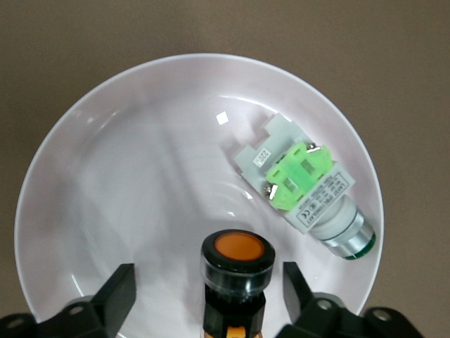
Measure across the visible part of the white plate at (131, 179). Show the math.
Real span ~ 17.6 cm
Opposite edges: (20, 196), (380, 196)
Apparent span = 380 - 20 = 360 px
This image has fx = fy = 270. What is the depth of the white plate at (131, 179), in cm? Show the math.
Distance from the camera = focal length * real span / apparent span = 270 * 17.6 / 360 = 13.2 cm
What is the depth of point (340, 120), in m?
0.134
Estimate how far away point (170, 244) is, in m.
0.150
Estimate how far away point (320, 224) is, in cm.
13.3
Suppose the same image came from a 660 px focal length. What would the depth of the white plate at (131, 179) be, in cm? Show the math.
Distance from the camera = focal length * real span / apparent span = 660 * 17.6 / 360 = 32.3 cm
